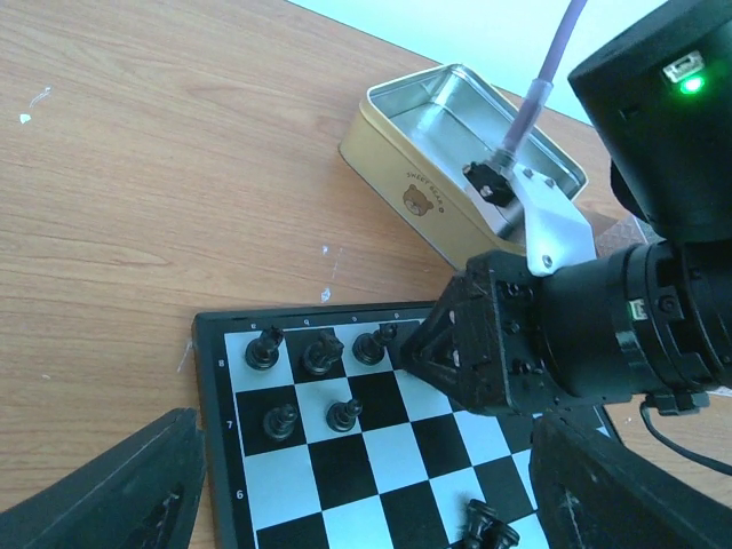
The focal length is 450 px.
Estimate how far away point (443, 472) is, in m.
0.246
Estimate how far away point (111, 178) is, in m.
0.281
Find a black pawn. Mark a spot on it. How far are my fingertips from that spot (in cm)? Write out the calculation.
Where the fingertips would meet: at (368, 439), depth ~ 9.5 cm
Black pawn: at (341, 414), depth ~ 23.1 cm
Forward = object depth - fingertip depth = 23.1 - 9.5 = 13.6 cm
Right of the fingertips ~ -1.2 cm
Down from the fingertips ~ 3.7 cm
Total distance = sqrt(forward**2 + right**2 + down**2) = sqrt(13.6**2 + (-1.2)**2 + 3.7**2) = 14.1 cm
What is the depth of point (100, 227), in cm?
26.0
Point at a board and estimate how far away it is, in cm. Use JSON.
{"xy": [390, 483], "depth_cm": 23.1}
